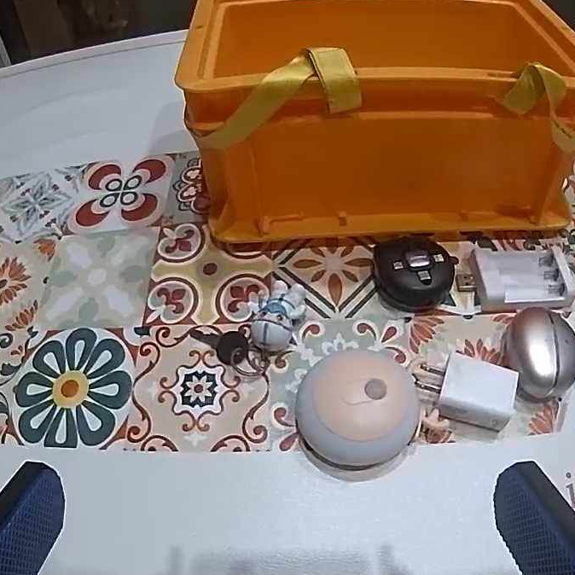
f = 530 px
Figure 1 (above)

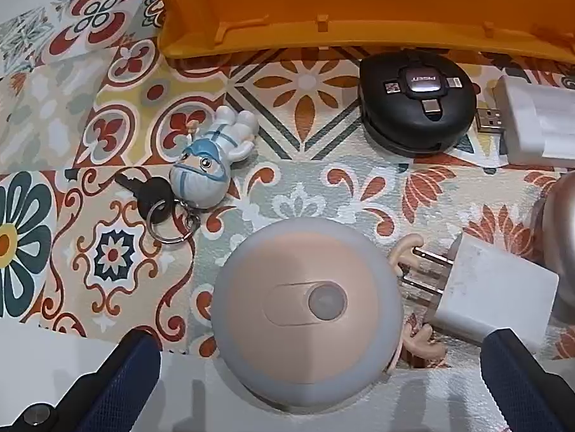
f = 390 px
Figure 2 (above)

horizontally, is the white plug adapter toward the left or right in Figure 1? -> Right.
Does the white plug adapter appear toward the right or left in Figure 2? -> Right.
